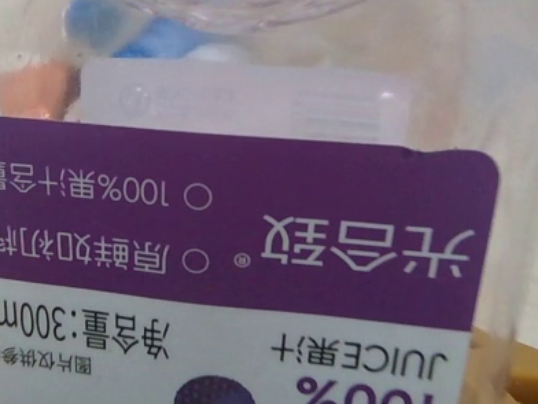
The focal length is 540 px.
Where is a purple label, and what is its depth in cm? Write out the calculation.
Position in the image: (368, 232)
Edges: (213, 304), (227, 136)
Span in the image = √((227 − 213)² + (304 − 136)²) = 169 px
Physical span ≈ 1.8 cm
Distance from the camera = focal length × physical span ÷ span in the image = 540 × 1.8 ÷ 169 = 5.8 cm
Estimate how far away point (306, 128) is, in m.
0.054
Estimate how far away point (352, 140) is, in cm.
5.3
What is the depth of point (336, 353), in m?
0.056
